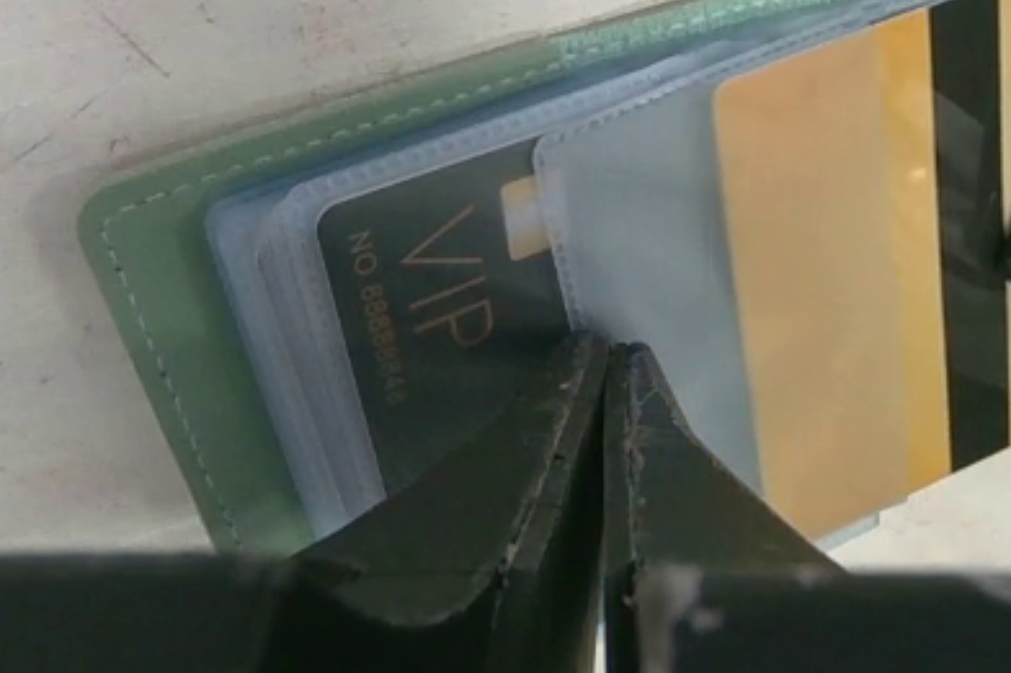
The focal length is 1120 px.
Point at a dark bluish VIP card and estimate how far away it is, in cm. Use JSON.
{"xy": [439, 264], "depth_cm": 13.9}
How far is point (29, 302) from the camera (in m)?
0.124
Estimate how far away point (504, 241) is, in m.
0.142
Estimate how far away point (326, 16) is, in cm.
12.5
